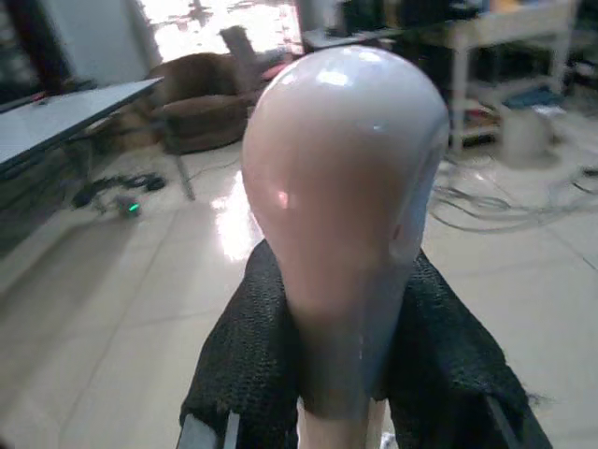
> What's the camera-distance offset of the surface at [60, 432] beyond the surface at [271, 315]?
around 88.4 cm
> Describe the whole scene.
A glossy, pale object with a rounded bulb-like top and a narrower neck stands upright in the foreground, between dark fabric-like pieces. Behind it is a blurry room with a shiny tiled floor, a table on the left, and a white table or shelf unit on the right. A brown armchair sits near a bright window, and cables lie on the floor.
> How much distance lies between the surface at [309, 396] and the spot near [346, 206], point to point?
around 3.8 cm
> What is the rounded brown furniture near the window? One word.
Armchair
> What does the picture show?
A shiny, pale, bulb-topped object is held up close to the camera between dark fabric-like pieces in a room with a tiled floor and furniture.
